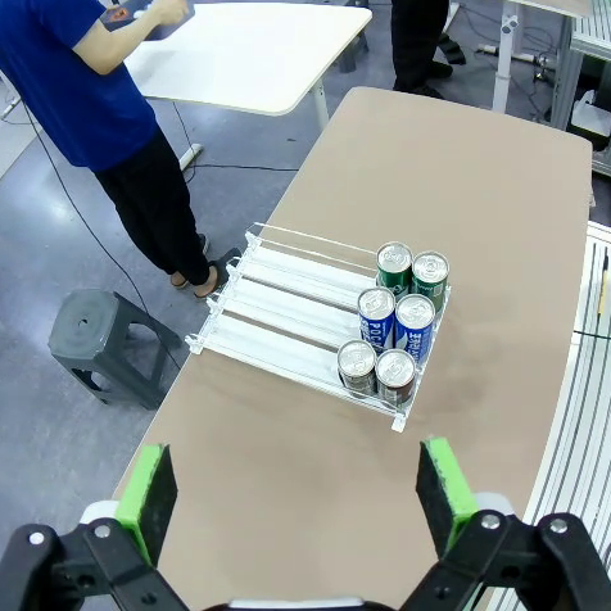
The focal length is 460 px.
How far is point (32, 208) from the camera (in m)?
2.456
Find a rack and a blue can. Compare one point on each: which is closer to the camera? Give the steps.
Rack: pixel (283, 316), depth ≈ 77.6 cm
Blue can: pixel (376, 302), depth ≈ 60.3 cm
Comparison: 60.3 < 77.6
Answer: blue can
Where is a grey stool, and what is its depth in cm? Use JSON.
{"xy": [91, 327], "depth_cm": 141.3}
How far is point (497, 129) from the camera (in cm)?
90.1
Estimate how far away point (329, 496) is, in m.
0.629
